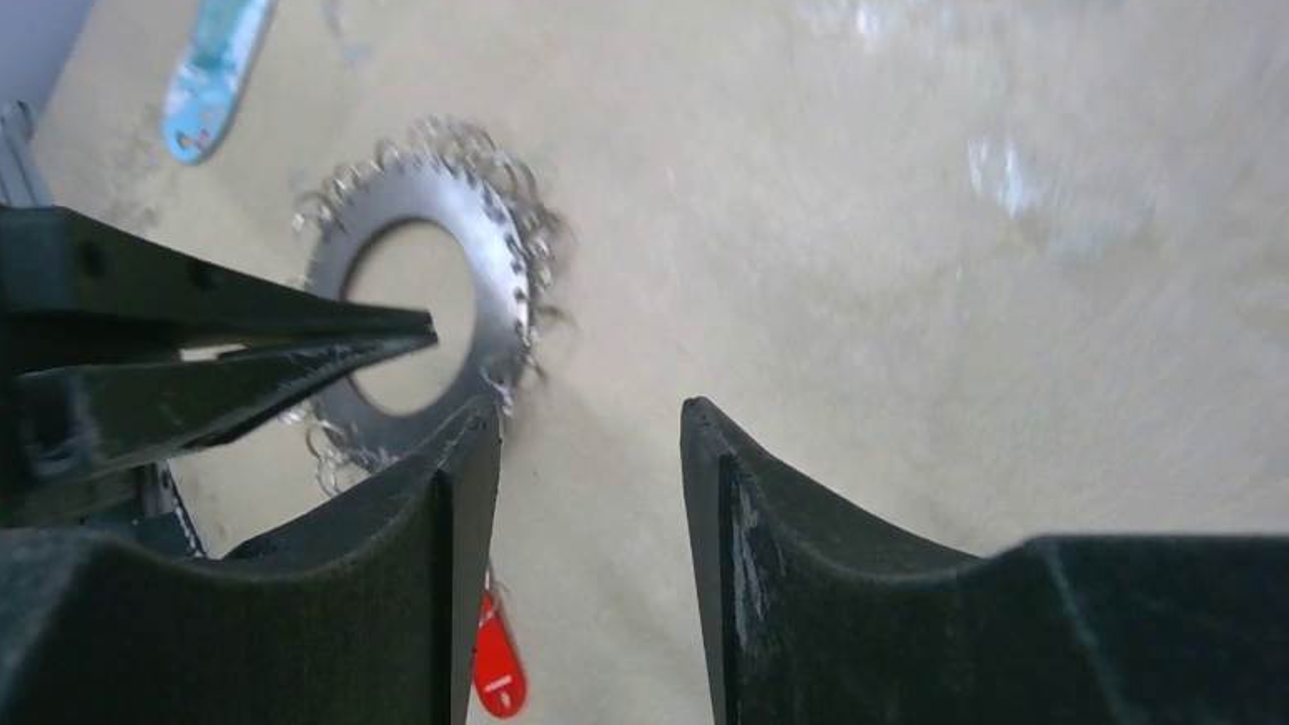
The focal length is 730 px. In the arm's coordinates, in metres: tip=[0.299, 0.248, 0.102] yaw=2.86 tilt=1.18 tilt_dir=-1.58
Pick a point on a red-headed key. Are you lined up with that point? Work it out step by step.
Red-headed key: pixel (498, 674)
Where the gripper would land, going straight down: (758, 435)
Offset right in the picture ≈ -0.103 m
Offset up in the picture ≈ -0.083 m
Picture right, in the arm's axes = (cos(yaw), sin(yaw)) = (cos(2.86), sin(2.86)) = (-0.961, 0.278)
Picture up, in the arm's axes = (-sin(yaw), cos(yaw)) = (-0.278, -0.961)
Move = offset right · picture right + offset up · picture up = -0.103 · (-0.961, 0.278) + (-0.083) · (-0.278, -0.961) = (0.122, 0.051) m
New position = tip + move = (0.299, 0.248) + (0.122, 0.051) = (0.421, 0.299) m
Length of the move = √(0.122² + 0.051²) = 0.132 m
Lined up (within 0.02 m)? 0.132 ≥ 0.02, so no
